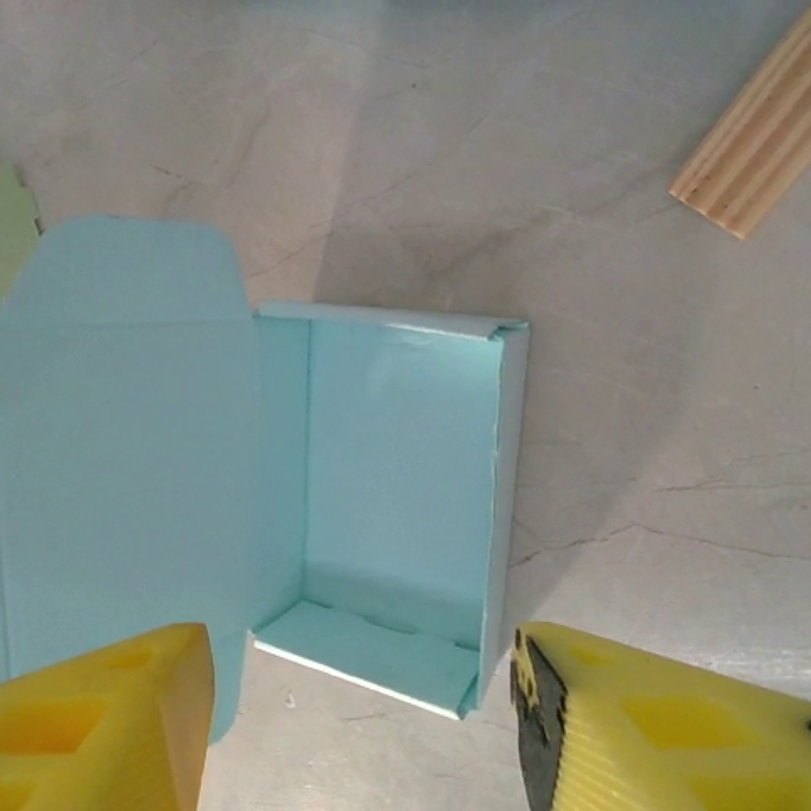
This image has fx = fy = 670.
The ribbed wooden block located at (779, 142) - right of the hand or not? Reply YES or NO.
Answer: YES.
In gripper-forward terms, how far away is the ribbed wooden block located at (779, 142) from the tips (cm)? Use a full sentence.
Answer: The gripper's remaining advance to be level with the ribbed wooden block located at (779, 142) is 14.5 cm.
